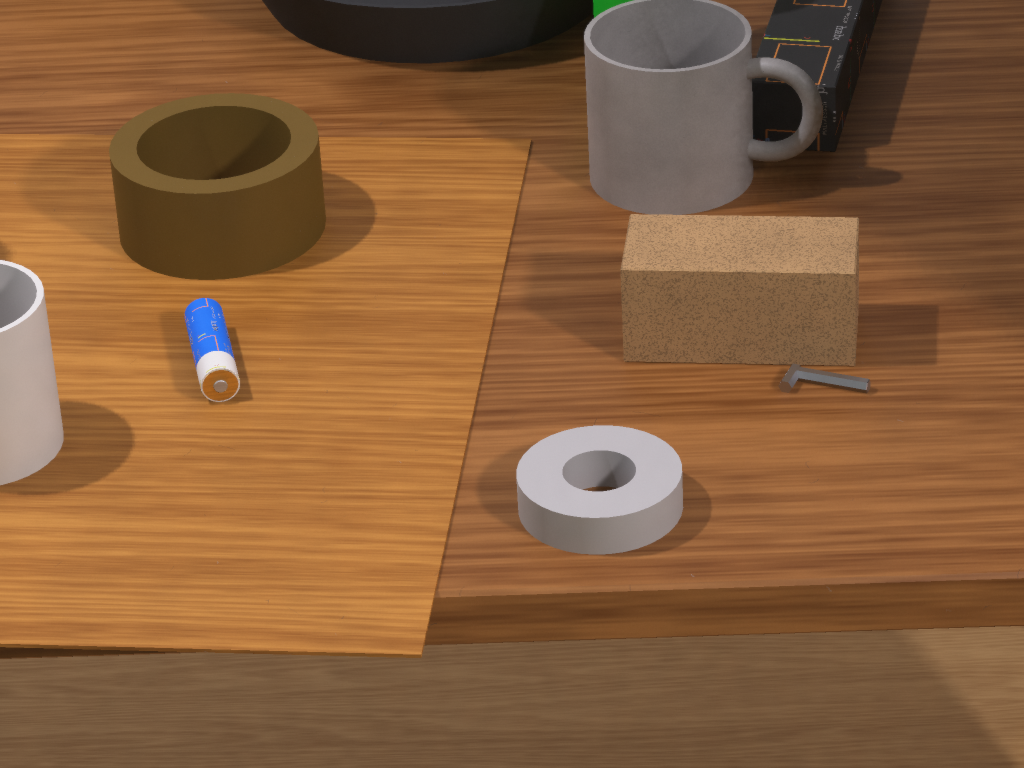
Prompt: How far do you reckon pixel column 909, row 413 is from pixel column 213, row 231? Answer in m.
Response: 0.35

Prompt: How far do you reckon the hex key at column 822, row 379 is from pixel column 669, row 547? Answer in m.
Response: 0.14

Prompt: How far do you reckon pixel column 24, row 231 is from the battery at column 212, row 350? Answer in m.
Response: 0.19

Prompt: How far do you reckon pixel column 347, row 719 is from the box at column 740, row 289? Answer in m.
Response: 1.30

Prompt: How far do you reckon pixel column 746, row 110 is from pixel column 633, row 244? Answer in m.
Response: 0.15

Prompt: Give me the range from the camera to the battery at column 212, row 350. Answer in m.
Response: 1.63

